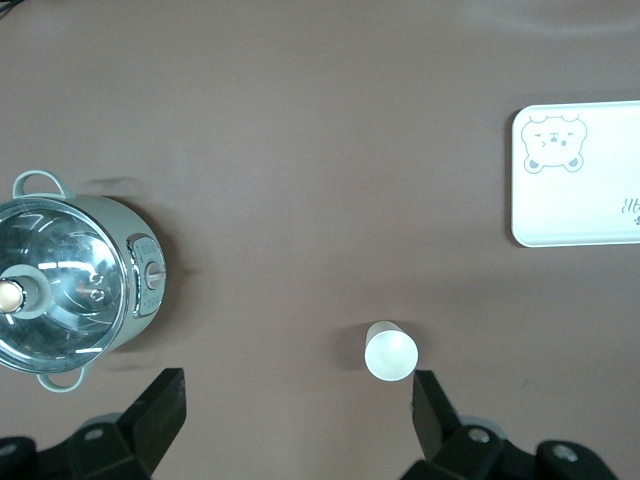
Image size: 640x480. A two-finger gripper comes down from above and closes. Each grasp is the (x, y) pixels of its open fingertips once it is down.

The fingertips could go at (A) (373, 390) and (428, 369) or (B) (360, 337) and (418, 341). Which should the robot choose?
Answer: B

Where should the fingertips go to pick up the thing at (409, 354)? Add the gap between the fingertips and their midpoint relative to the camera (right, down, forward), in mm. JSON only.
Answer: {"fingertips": [[360, 359], [416, 338]], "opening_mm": 90, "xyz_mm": [99, 159, 588]}

